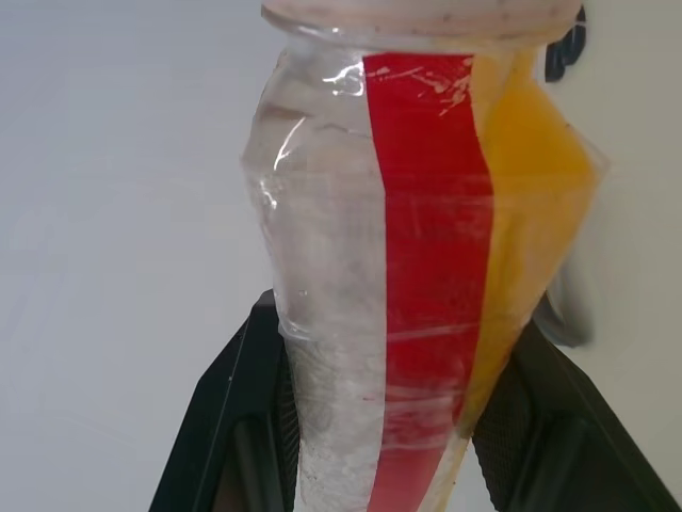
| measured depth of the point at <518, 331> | 61 millimeters |
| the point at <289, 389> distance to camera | 70 millimeters |
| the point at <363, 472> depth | 79 millimeters |
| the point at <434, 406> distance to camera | 66 millimeters |
